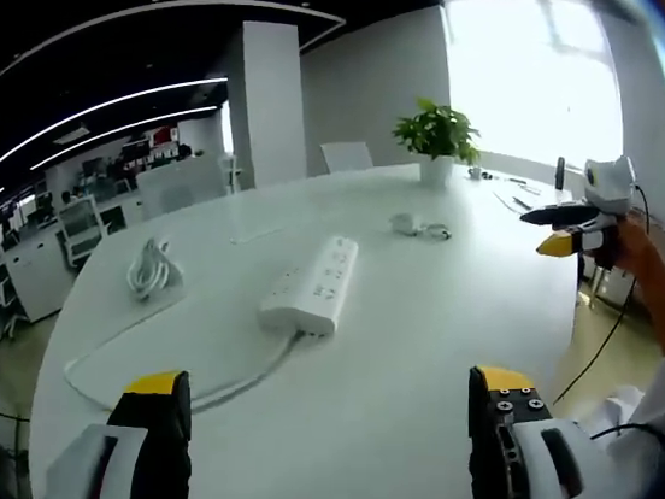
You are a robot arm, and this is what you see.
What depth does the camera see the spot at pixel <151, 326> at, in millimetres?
273 millimetres
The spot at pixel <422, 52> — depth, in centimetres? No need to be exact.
187 centimetres
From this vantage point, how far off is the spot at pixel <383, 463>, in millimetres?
132 millimetres
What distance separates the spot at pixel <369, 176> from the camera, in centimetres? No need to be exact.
117 centimetres
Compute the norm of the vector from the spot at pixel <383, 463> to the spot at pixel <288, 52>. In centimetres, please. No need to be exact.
329 centimetres
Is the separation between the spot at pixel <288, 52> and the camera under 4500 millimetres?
yes
